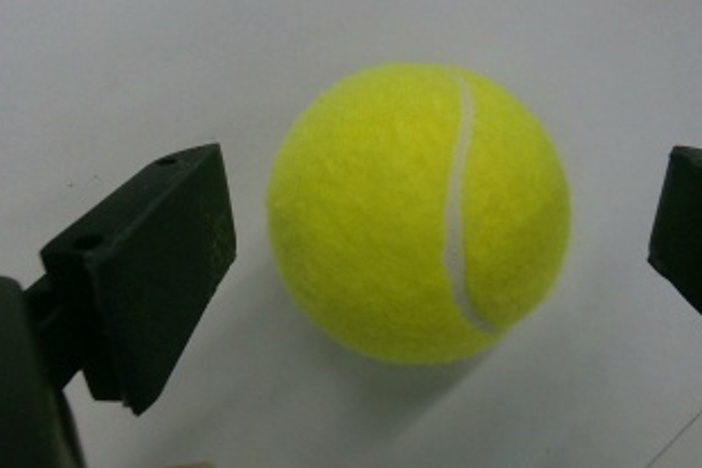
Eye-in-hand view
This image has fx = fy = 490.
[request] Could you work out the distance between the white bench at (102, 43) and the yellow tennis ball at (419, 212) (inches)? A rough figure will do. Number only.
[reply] 5
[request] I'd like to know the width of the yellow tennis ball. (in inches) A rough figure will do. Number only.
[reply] 2
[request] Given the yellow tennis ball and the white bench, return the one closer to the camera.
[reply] yellow tennis ball
